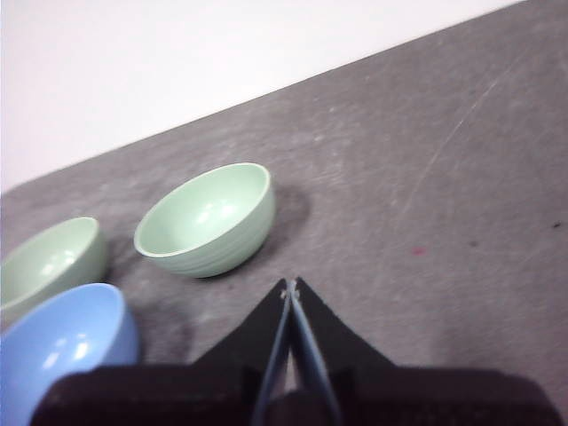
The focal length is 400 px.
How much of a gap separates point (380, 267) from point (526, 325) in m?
0.10

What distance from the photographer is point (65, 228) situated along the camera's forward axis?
47.2 centimetres

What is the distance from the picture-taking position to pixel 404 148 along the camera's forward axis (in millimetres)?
416

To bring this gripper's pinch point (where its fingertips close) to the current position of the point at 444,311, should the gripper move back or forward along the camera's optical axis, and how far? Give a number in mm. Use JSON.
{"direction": "forward", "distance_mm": 125}

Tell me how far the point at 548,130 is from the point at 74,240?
50.1 cm

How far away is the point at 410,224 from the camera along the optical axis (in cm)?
32.3

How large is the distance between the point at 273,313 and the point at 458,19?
27.45 inches

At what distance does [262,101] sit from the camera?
738mm

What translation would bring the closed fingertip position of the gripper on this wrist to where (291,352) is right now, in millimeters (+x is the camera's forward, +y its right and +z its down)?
(1, -1, 14)

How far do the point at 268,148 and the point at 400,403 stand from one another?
0.52 meters

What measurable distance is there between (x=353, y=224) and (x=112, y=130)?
0.67 metres

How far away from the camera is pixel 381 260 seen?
0.30 m

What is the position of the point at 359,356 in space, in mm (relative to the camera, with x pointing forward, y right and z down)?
(84, 14, 30)

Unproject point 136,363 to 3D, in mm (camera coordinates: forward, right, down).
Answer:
(300, -116, 114)

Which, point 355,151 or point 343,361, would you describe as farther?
point 355,151

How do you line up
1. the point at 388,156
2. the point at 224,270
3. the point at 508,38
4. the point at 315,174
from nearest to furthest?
the point at 224,270 < the point at 388,156 < the point at 315,174 < the point at 508,38

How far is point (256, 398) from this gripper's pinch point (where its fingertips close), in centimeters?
5.2

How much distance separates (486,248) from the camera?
0.27 metres

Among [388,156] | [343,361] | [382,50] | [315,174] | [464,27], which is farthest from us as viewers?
[382,50]

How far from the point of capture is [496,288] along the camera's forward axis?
246mm

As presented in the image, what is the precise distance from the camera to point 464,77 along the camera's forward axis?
1.600ft

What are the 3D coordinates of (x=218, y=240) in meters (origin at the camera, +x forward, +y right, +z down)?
(0.318, -0.057, 0.023)

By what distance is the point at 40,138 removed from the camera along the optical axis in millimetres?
862

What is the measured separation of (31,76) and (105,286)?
2.199 feet

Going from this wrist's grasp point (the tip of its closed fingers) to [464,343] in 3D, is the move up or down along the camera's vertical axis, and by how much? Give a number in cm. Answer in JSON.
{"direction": "down", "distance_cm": 4.5}

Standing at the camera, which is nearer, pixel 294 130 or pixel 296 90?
pixel 294 130

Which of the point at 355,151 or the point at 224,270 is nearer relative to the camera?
the point at 224,270
